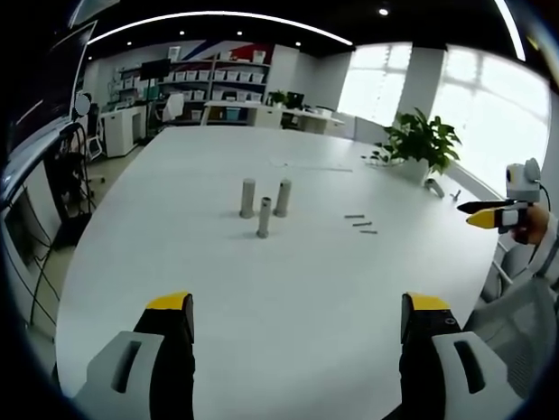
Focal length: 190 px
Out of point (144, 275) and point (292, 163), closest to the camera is point (144, 275).
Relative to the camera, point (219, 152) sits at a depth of 576 millimeters.
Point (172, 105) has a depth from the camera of 3142 millimeters.
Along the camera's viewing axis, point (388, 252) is 300 millimeters out.
